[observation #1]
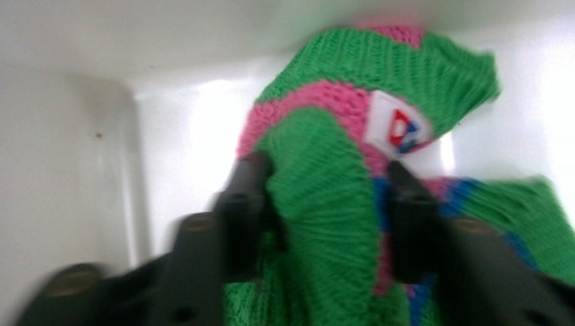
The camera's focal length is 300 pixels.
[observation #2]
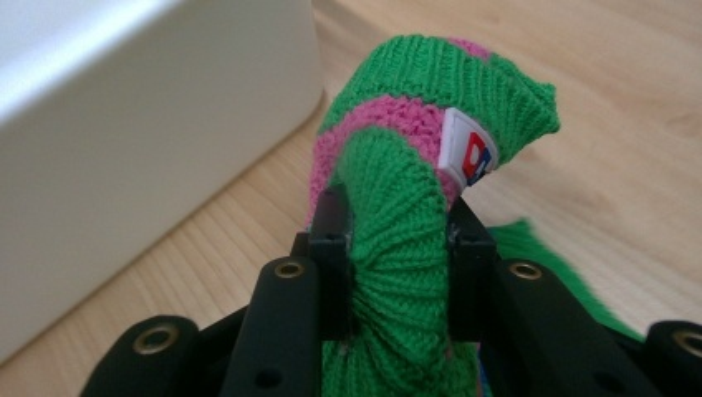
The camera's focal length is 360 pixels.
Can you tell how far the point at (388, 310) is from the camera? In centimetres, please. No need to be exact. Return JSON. {"estimate_cm": 7}
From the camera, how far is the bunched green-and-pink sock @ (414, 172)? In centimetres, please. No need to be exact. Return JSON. {"estimate_cm": 8}
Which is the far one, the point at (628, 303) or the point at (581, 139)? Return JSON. {"estimate": "point at (581, 139)"}
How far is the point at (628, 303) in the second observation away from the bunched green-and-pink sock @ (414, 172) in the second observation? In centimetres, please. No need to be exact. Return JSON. {"estimate_cm": 12}
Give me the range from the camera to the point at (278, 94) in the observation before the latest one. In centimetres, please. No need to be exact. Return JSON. {"estimate_cm": 10}
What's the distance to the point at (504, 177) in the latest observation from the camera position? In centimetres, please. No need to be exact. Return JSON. {"estimate_cm": 17}
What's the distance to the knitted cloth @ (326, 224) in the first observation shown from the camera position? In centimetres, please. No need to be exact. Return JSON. {"estimate_cm": 8}
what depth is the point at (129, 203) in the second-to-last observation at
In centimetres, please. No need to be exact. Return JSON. {"estimate_cm": 12}
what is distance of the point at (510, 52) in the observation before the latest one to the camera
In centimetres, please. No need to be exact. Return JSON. {"estimate_cm": 11}
